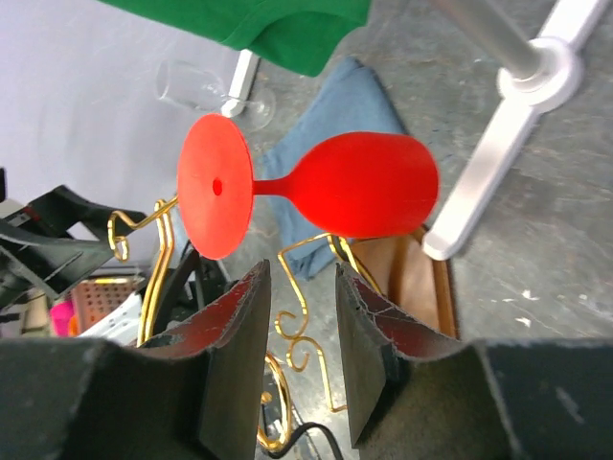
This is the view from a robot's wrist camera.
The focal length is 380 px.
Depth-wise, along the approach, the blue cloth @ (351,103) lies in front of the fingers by 34.2 cm.
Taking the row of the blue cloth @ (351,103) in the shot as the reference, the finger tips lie below it.
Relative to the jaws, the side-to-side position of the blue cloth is 6.1 cm right.
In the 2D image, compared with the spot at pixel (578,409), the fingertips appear higher.
